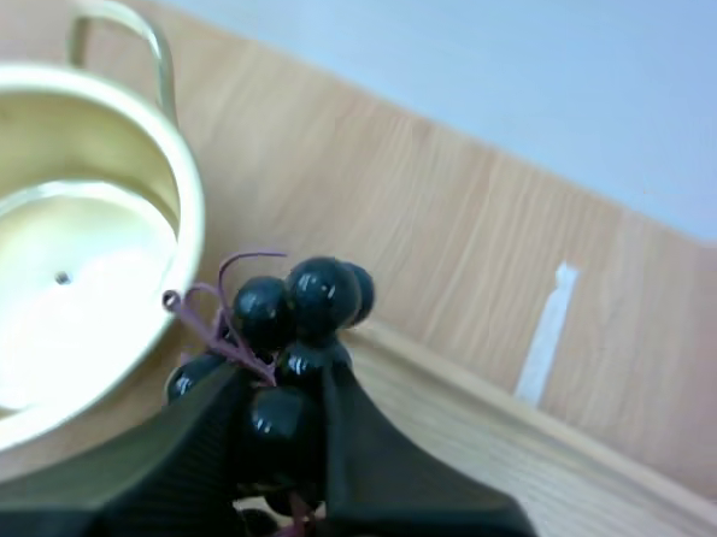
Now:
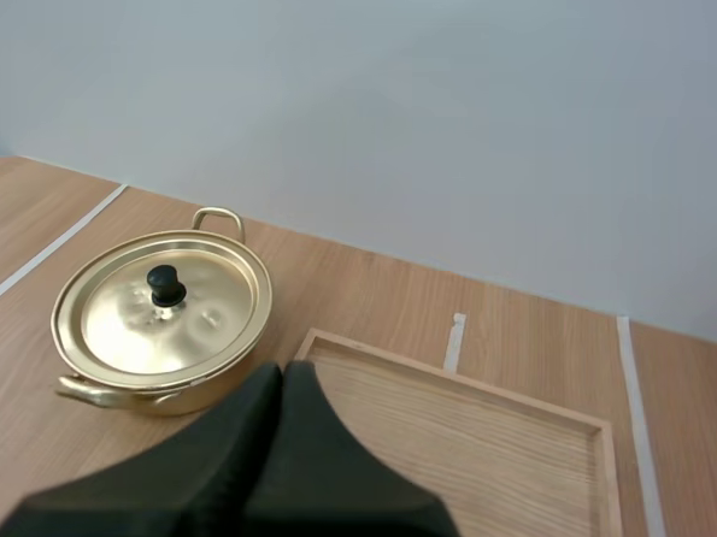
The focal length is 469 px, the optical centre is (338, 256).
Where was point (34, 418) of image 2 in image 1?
out of view
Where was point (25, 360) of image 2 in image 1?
out of view
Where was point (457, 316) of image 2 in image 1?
[562, 271]
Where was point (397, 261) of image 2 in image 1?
[471, 145]
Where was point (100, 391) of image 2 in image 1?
out of view
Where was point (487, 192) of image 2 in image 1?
out of view
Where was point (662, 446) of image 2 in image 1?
out of view
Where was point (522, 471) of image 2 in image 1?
out of view
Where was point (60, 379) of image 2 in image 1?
out of view
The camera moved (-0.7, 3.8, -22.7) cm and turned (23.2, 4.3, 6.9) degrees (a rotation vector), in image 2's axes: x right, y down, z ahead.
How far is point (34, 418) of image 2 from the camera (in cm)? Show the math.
Same point in image 1: out of view, so can't triangulate
Depth by eye ~ 37.1 cm
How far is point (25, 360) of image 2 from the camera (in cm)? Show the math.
Same point in image 1: out of view, so can't triangulate
Depth by eye ~ 41.0 cm
